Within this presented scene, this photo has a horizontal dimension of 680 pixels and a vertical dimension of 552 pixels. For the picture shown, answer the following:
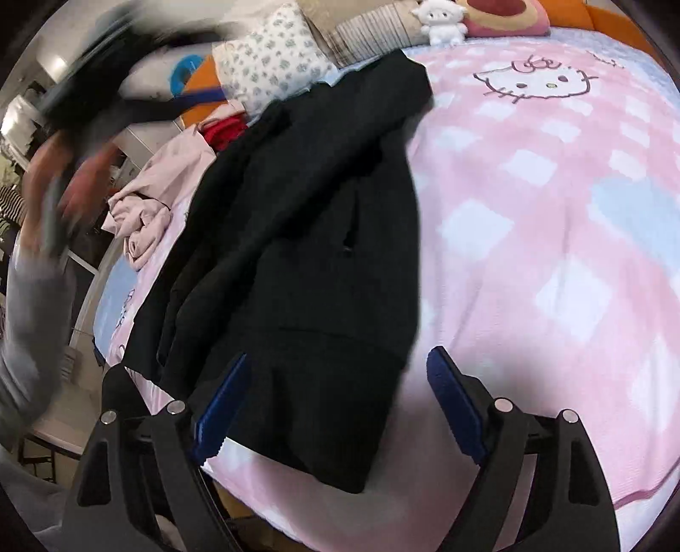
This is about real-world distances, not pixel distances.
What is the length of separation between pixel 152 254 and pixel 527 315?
762 mm

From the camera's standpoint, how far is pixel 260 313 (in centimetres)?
15.4

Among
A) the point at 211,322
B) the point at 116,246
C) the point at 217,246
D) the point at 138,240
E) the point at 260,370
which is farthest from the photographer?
the point at 116,246

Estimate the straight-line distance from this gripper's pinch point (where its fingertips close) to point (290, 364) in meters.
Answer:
0.027

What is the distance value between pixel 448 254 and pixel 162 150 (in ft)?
3.460

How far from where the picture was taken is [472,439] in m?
0.062

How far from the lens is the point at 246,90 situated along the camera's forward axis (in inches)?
27.72

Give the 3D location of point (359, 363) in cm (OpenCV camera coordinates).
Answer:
(0.9, 3.8, 12.0)

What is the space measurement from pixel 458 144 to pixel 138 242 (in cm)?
75.9

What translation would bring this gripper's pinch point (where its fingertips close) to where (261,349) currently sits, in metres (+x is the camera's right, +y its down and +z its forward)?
(-0.047, 0.002, 0.015)

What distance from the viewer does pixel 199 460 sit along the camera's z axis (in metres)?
0.055

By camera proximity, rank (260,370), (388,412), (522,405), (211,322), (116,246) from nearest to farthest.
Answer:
(522,405) < (388,412) < (260,370) < (211,322) < (116,246)

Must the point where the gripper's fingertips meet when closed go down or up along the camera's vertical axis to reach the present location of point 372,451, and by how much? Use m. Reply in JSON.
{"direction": "down", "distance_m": 0.040}

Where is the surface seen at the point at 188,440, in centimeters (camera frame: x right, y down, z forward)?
(-4.5, 4.7, 5.7)

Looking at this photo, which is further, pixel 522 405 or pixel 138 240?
pixel 138 240

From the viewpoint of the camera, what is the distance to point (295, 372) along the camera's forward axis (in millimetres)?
126

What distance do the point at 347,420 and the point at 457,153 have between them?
19.4 cm

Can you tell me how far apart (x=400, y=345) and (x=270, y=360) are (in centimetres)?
7.1

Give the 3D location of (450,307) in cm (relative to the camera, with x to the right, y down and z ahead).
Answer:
(5.4, 1.2, 12.1)

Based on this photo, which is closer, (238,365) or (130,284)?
(238,365)

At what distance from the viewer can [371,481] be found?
0.312 ft

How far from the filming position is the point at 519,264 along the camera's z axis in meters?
0.110

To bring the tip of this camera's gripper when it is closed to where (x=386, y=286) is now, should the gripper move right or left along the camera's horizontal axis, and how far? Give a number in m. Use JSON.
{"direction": "right", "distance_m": 0.024}

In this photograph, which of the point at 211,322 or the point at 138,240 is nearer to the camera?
the point at 211,322

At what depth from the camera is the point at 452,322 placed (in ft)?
0.384

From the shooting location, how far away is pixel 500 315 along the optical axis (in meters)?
0.105

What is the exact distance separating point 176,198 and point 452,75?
756mm
